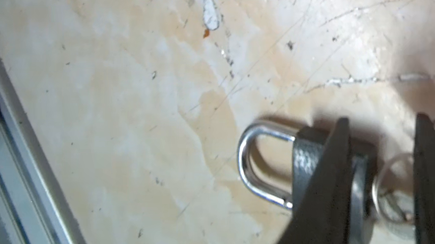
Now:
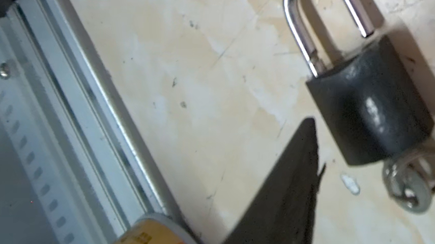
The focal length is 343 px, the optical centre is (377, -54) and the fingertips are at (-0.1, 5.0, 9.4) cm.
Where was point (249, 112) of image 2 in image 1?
out of view
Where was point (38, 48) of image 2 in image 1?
[5, 192]
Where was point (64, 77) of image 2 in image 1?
[29, 221]
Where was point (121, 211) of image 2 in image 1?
out of view
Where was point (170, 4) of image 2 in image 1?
[138, 161]
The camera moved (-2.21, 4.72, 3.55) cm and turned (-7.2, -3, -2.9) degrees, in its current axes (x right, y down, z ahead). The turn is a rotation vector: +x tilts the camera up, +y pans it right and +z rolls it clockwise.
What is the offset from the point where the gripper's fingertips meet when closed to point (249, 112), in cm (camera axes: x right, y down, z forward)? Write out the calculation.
In image 1: out of view, so can't triangulate
Estimated depth ≈ 13.7 cm
Right of the camera ≈ -5.2 cm
Down from the camera ≈ 6.2 cm
From the fingertips = (right, down, depth) - fingertips = (-5.2, 6.2, 13.7) - (-0.1, 5.0, 9.4) = (-5.1, 1.2, 4.3) cm
Is that point where the fingertips would close? no
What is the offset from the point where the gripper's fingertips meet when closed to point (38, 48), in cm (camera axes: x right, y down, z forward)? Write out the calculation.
In image 1: (5, 192)
Lens distortion: small, but non-square pixels can throw off triangulation
Estimated depth ≈ 20.8 cm
Right of the camera ≈ -20.7 cm
Down from the camera ≈ 5.8 cm
From the fingertips = (right, down, depth) - fingertips = (-20.7, 5.8, 20.8) - (-0.1, 5.0, 9.4) = (-20.6, 0.8, 11.4) cm
Is that point where the fingertips would close? no
